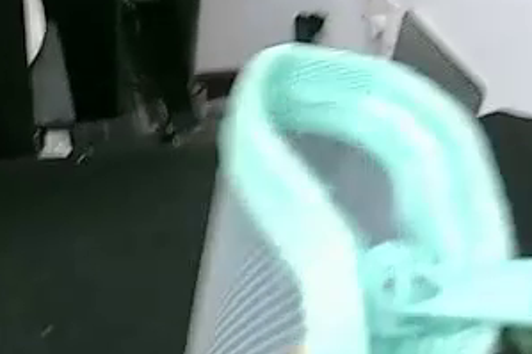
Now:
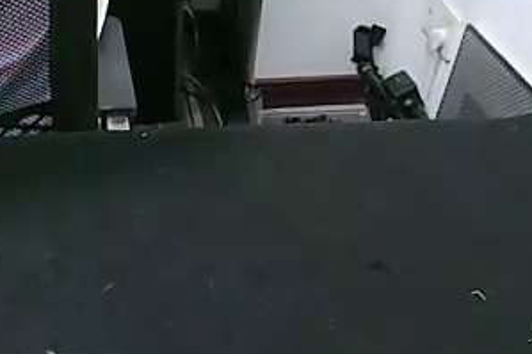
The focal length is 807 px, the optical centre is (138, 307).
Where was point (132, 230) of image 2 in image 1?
[69, 267]
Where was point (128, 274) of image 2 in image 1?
[67, 316]
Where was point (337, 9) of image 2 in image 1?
out of view
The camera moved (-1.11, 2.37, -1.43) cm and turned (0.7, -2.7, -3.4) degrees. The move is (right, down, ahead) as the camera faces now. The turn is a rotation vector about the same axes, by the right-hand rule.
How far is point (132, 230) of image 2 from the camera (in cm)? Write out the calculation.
In image 1: (69, 267)
Lens distortion: small
With the camera's turn undone = (69, 267) rotated by (-0.7, 2.7, 3.4) degrees = (109, 274)
Disparity in y = 274 - 230 = 44 px
Pixels from centre = 274 - 307 = -33 px
Depth = (focal length · move down - pixels from centre · move ahead) / disparity = (807 · 2.37 - (-33) · (-1.43)) / 44 = (1912.59 - 47.19) / 44 = 1865.4 / 44 = 42.4 cm
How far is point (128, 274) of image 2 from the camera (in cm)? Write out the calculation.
In image 1: (67, 316)
Lens distortion: small
With the camera's turn undone = (67, 316) rotated by (-0.7, 2.7, 3.4) degrees = (104, 323)
Disparity in y = 323 - 274 = 49 px
Pixels from centre = 323 - 307 = 16 px
Depth = (focal length · move down - pixels from centre · move ahead) / disparity = (807 · 2.37 - 16 · (-1.43)) / 49 = (1912.59 - (-22.88)) / 49 = 1935.47 / 49 = 39.5 cm
